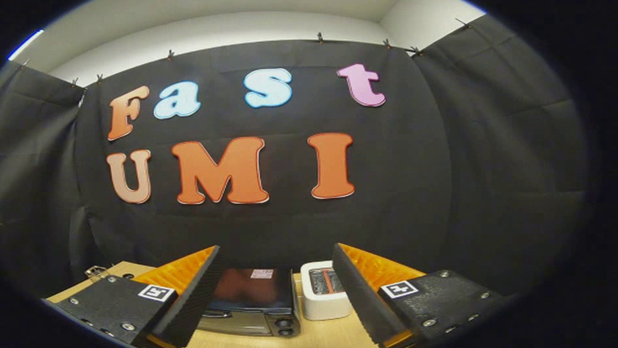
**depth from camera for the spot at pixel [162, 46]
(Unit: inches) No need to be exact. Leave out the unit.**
39

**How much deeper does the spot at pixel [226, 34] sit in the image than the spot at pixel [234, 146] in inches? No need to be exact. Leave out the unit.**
15

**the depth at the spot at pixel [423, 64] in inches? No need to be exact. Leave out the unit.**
35

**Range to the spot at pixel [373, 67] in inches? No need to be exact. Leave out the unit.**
31

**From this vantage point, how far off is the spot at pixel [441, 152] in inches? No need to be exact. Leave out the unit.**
33

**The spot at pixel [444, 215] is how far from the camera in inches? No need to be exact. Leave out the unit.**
33

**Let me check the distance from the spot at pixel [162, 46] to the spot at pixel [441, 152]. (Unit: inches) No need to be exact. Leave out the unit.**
74

